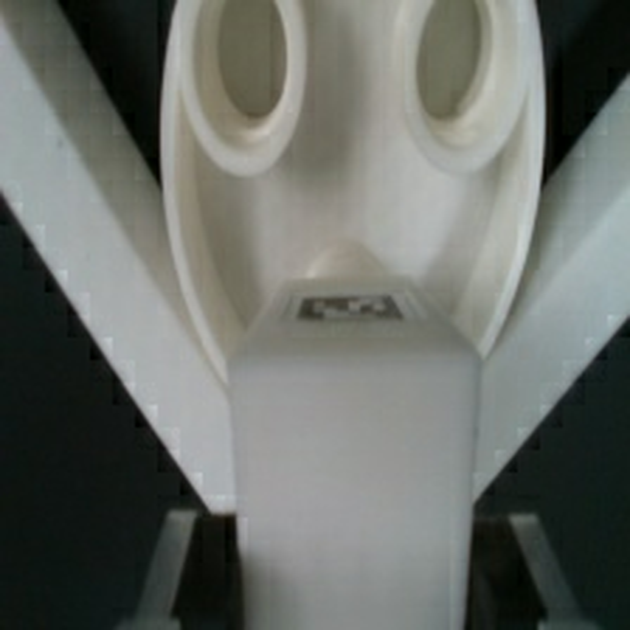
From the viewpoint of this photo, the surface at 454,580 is 7 cm away.
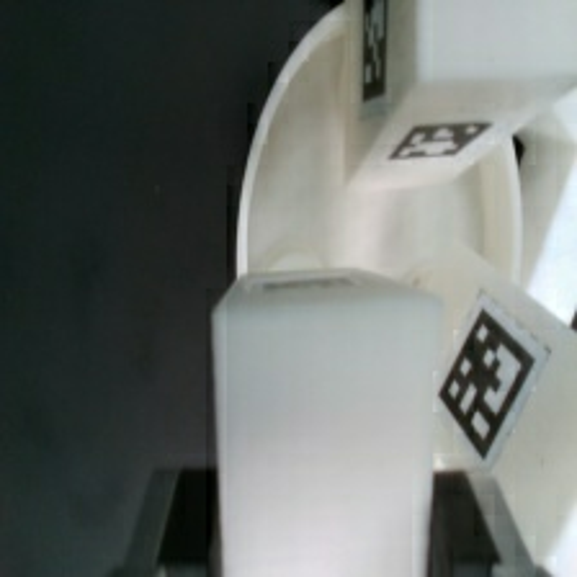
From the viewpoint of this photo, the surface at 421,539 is 8 cm away.
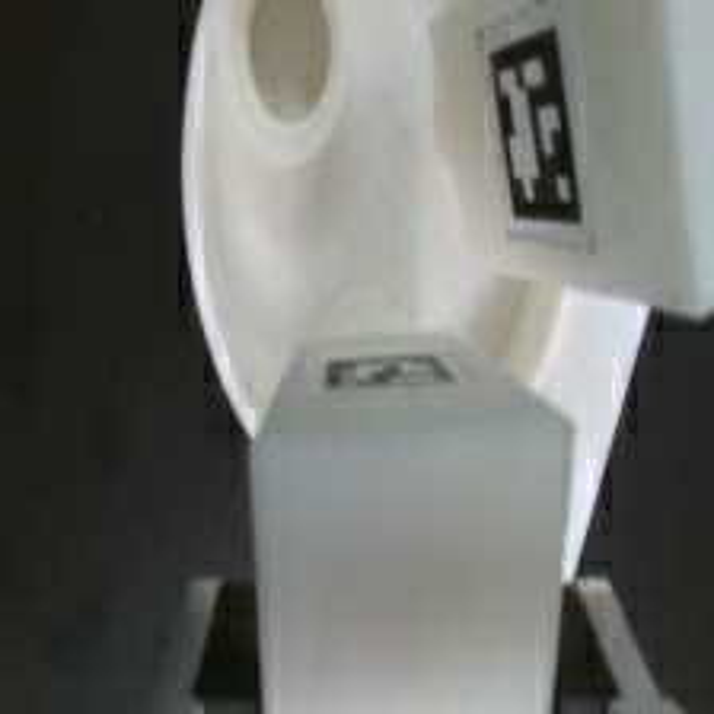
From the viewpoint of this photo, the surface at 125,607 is 17 cm away.
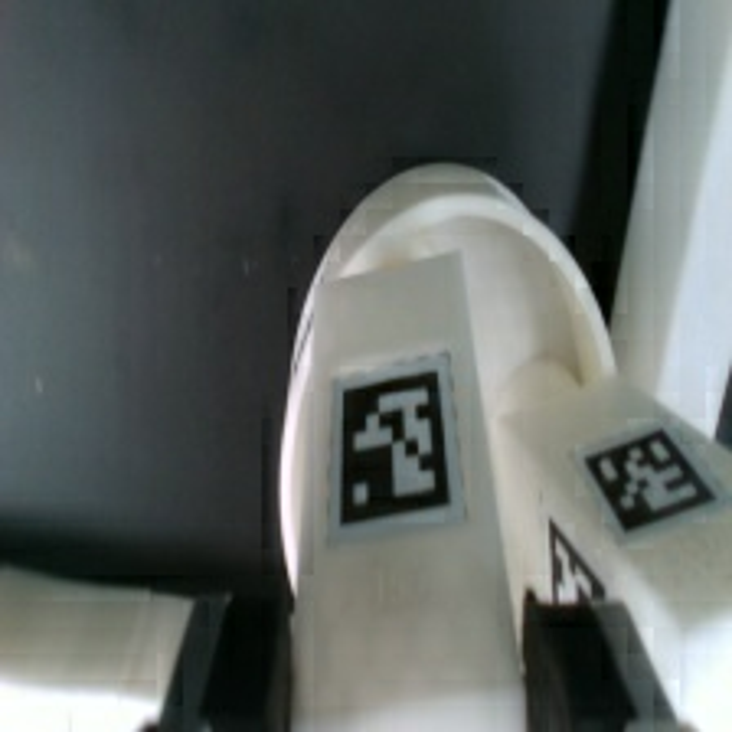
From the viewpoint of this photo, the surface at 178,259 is 16 cm away.
